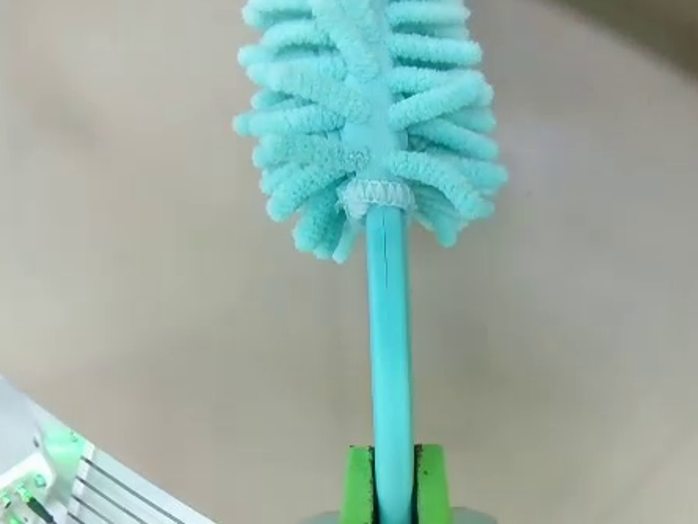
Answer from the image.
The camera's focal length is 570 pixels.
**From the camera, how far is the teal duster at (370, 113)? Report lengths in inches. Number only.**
5

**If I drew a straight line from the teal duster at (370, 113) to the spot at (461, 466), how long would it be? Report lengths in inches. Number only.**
11

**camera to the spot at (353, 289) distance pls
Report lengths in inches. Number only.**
13

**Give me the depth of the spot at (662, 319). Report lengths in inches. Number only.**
12

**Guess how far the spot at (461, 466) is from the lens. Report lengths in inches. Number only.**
13

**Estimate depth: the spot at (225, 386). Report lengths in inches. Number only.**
14

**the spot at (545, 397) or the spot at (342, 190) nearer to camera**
spot at (342, 190)

